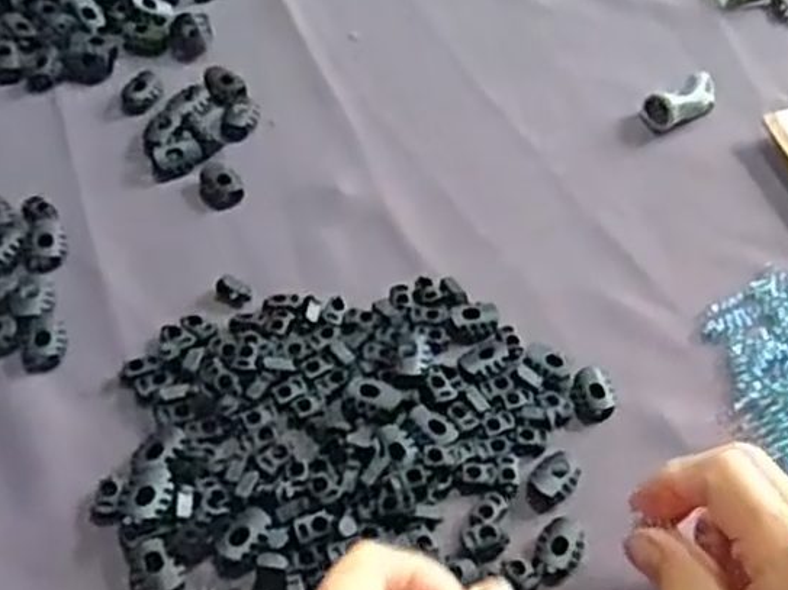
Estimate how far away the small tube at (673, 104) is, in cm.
54.4
